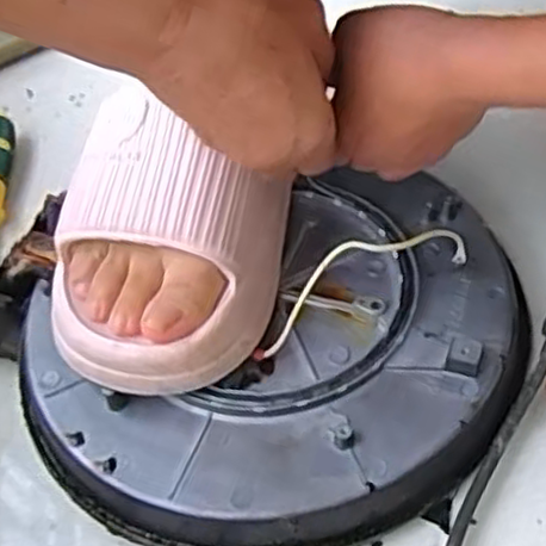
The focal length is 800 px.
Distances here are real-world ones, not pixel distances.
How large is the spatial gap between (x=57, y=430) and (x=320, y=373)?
0.131 m

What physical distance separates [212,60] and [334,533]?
8.51 inches

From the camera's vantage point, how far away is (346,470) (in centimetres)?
36.8

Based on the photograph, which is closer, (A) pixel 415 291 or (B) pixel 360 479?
(B) pixel 360 479

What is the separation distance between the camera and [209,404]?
1.301 feet

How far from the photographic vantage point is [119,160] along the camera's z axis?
41.6 cm

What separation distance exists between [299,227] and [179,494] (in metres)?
0.174

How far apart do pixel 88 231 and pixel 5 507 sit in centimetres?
15.1

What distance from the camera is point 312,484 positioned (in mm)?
365

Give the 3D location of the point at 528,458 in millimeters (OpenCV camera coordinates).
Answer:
(131, 95, 394)

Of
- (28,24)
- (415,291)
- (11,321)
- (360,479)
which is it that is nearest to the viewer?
(28,24)

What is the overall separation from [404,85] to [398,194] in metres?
0.150

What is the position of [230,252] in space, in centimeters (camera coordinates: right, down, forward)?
(-2.0, -1.0, 40.3)

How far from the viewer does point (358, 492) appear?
0.363 m

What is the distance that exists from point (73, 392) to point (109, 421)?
27mm

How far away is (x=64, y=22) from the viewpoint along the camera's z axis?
0.278 metres

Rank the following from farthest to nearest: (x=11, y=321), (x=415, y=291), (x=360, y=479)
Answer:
(x=11, y=321), (x=415, y=291), (x=360, y=479)

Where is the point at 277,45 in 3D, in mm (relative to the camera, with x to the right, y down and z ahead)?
(3, -87, 316)

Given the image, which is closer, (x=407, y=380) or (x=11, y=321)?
(x=407, y=380)

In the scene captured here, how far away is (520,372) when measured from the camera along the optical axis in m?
0.419

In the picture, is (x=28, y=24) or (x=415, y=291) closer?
(x=28, y=24)

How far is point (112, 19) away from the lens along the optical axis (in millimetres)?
284

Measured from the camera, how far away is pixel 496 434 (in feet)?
1.277
